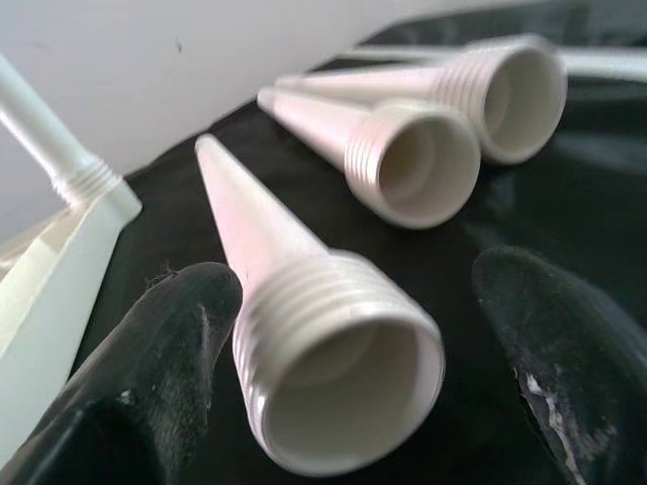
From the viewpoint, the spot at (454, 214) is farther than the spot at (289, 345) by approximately 10 cm.
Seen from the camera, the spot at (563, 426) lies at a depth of 7 cm.
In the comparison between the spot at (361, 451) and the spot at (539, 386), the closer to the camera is the spot at (539, 386).
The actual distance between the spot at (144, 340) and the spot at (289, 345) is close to 3 cm.
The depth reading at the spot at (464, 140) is 18 cm.
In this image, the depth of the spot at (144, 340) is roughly 6 cm.
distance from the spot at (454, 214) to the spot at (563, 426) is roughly 13 cm
